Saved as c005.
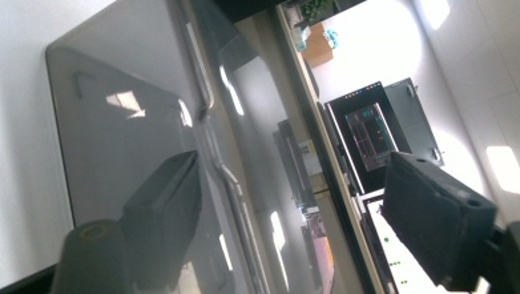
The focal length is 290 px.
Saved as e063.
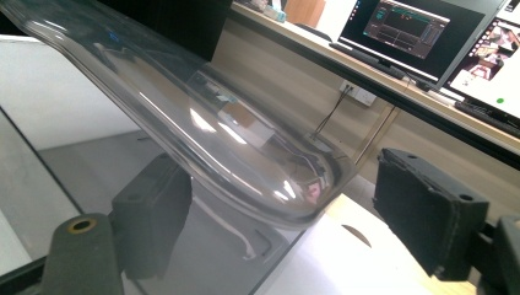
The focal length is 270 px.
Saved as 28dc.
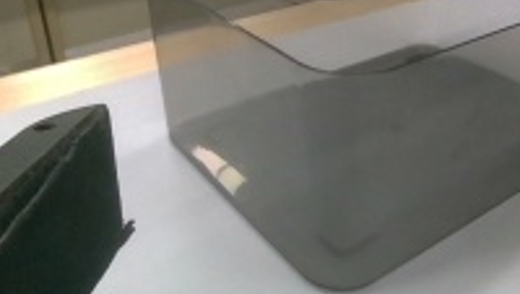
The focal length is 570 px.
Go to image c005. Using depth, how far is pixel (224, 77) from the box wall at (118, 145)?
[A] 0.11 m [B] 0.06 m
A
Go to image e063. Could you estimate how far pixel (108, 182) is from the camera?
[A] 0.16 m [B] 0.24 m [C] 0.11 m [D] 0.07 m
B
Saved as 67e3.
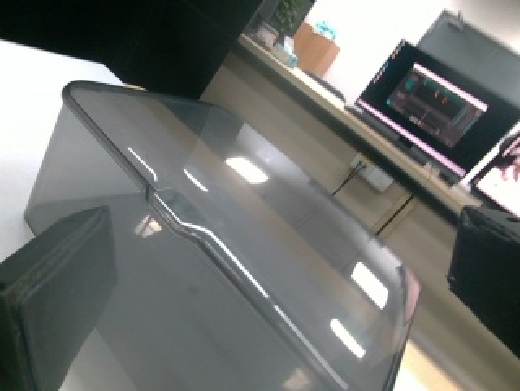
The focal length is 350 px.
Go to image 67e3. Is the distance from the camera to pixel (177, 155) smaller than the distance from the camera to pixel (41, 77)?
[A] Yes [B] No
A
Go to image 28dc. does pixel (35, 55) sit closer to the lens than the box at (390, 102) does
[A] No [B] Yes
A
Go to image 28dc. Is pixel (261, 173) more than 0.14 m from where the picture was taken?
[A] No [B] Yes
B
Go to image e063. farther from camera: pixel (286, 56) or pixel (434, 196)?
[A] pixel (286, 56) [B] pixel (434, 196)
A
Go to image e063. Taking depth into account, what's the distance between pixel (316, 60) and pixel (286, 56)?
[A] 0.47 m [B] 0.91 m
A
